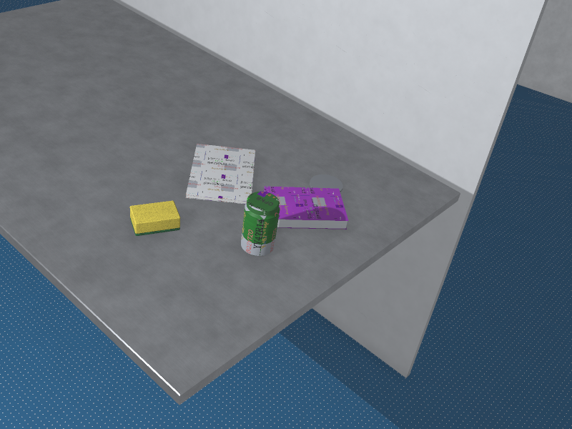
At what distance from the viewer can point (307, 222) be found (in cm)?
155.8

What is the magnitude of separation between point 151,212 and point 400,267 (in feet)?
3.055

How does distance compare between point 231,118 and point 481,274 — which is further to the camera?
point 481,274

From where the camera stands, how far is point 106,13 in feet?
7.807

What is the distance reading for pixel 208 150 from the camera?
1757 millimetres

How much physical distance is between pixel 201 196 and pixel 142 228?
7.56 inches

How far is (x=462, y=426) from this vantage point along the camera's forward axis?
85.76 inches

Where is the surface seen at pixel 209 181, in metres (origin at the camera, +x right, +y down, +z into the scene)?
(-0.187, -0.082, 1.651)

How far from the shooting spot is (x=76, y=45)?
215.8cm

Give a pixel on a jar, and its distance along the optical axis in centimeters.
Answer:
(260, 223), 140.6 centimeters

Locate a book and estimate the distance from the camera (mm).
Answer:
[309, 207], 1588 mm

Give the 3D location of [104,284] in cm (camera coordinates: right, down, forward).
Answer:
(-36.5, 14.1, 134.5)

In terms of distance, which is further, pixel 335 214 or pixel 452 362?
pixel 452 362

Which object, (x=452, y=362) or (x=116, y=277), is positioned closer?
(x=116, y=277)

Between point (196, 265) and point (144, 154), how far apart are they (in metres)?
0.437

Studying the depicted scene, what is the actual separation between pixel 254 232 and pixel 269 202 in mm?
72

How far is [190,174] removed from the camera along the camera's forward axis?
1664mm

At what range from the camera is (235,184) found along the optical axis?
165.2 cm

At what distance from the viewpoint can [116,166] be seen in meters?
1.665
